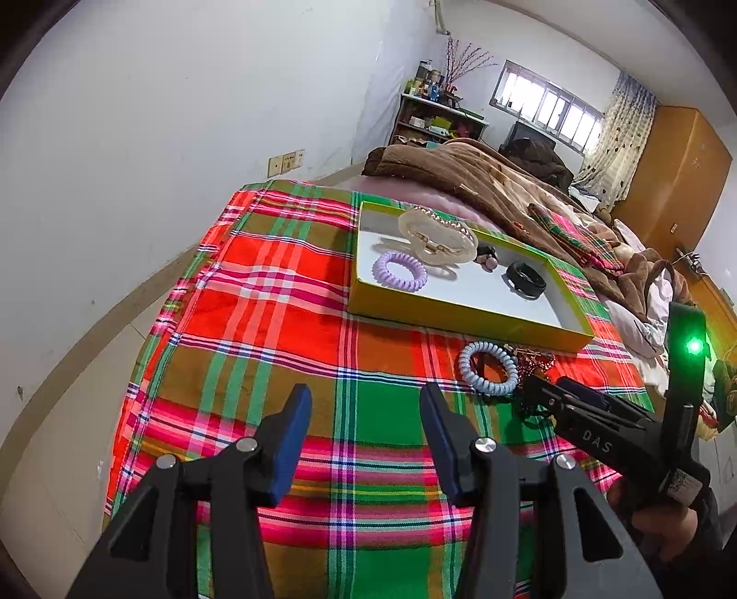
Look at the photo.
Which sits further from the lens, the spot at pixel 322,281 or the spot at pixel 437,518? spot at pixel 322,281
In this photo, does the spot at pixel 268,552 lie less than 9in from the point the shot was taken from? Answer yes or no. Yes
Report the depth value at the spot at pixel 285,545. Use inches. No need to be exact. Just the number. 4
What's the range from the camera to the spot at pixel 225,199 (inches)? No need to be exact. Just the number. 35
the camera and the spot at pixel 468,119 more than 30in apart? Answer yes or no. Yes
